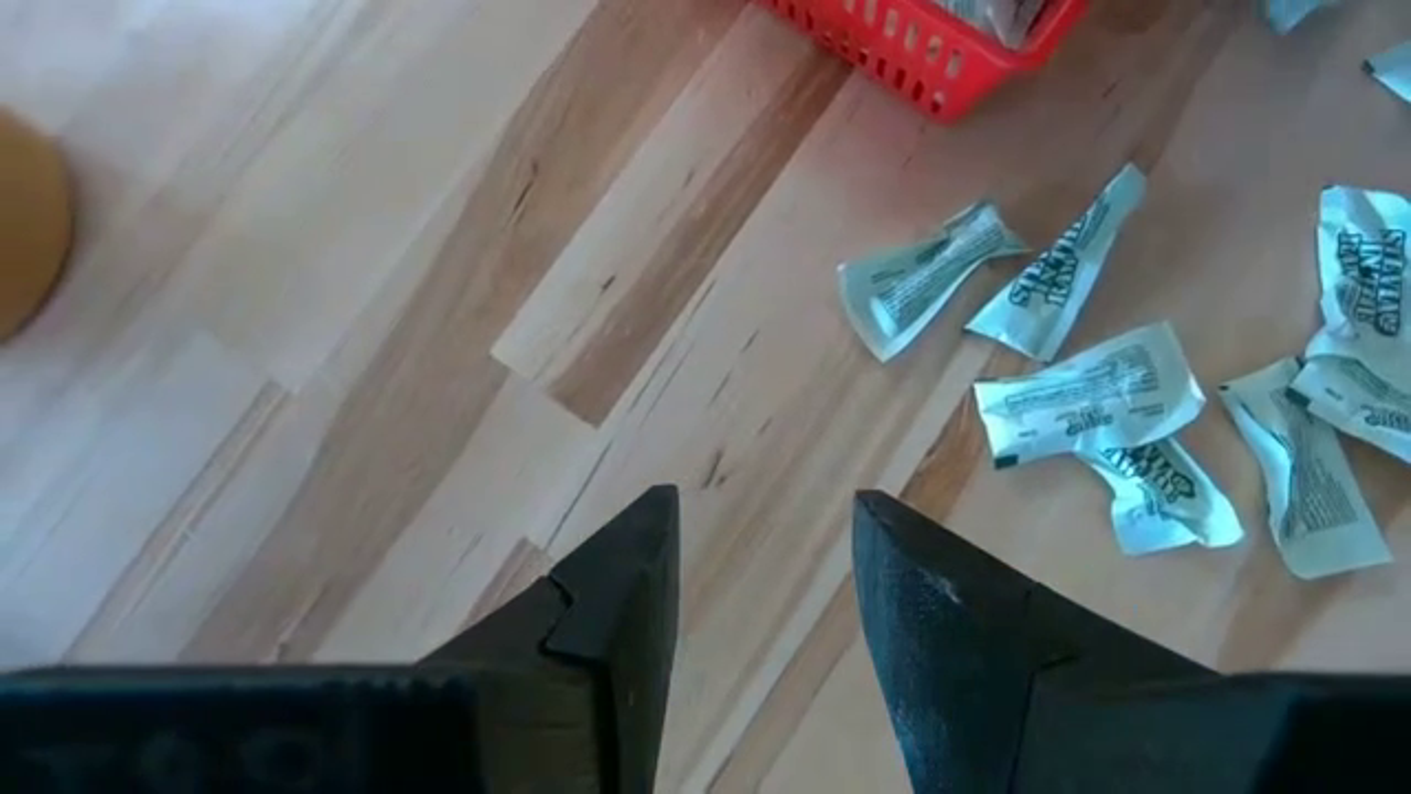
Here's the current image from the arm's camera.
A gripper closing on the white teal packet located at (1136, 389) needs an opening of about 2.8 centimetres.
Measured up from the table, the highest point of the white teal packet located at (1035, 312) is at 1.6 centimetres.
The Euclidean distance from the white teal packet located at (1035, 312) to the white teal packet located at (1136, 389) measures 3.6 centimetres.
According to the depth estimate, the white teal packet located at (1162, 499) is 20.4 centimetres from the camera.
